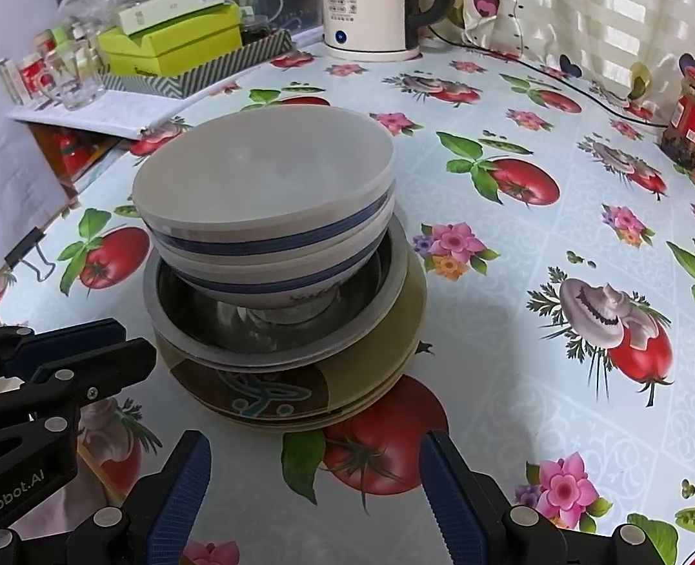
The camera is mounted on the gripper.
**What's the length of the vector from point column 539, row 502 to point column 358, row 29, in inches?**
About 22.3 inches.

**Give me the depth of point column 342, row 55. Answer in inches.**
About 20.3 inches.

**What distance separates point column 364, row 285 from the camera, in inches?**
About 7.5 inches.

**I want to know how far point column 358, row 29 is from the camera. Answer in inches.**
About 18.8 inches.

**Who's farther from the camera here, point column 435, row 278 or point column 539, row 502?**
Point column 435, row 278.

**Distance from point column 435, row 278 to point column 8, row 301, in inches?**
About 14.1 inches.

